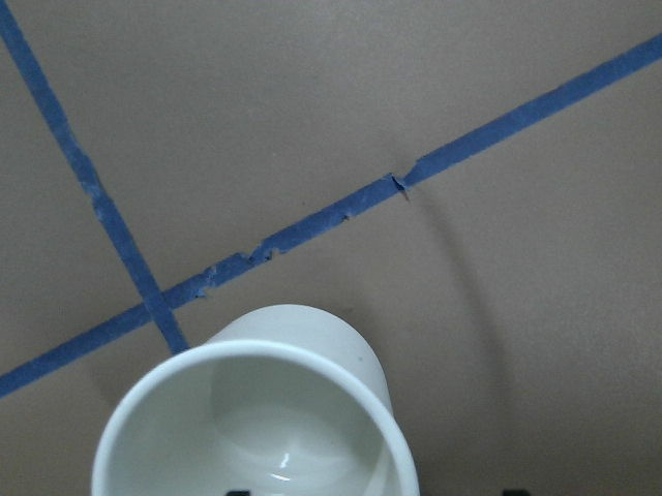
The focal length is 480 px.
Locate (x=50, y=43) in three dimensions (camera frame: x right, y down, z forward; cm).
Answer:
(-13.1, -9.4, 22.1)

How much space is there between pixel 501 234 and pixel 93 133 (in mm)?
192

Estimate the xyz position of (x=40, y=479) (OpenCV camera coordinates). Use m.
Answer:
(-0.142, 0.114, 0.231)

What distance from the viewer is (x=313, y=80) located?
8.46 inches

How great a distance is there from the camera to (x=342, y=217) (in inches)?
8.55

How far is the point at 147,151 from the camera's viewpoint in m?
0.221

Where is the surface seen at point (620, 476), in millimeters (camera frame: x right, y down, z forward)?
(130, 104, 215)

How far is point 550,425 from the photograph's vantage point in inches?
8.49

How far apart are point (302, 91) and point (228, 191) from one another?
0.057m

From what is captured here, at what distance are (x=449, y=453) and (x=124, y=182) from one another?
19.5 cm

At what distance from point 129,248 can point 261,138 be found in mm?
80

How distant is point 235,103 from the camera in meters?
0.217

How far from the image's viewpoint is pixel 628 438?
0.214 meters

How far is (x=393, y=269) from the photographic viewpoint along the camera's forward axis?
21.7 cm

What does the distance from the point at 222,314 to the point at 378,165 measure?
99 mm

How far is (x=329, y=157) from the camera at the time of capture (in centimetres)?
21.6

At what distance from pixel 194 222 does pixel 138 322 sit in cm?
5.5

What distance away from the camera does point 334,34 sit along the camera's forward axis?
0.700 ft
